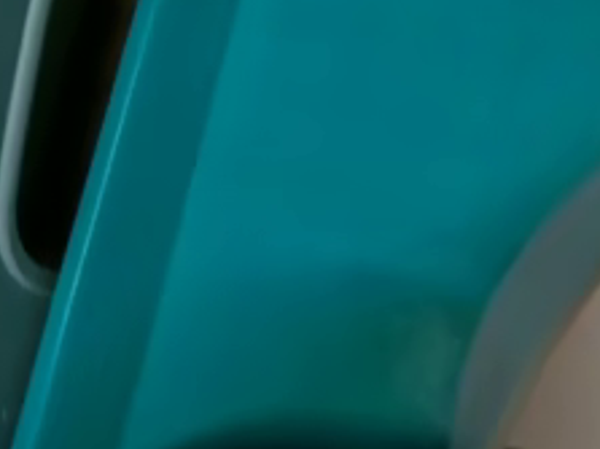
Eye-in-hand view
please estimate depth for point (579, 434)
12.3 cm

how about point (343, 170), is it farther than 9 cm from the camera
True or false?
True

Camera distance of point (227, 377)?
19.2 cm

Point (262, 82) — depth?
19.6 cm

What's the range from the camera to point (189, 315)?
19.6 cm

What's the camera's distance to point (380, 36)?
18.8 cm

What's the 3D distance point (262, 82) to point (343, 170)?
2.8 cm

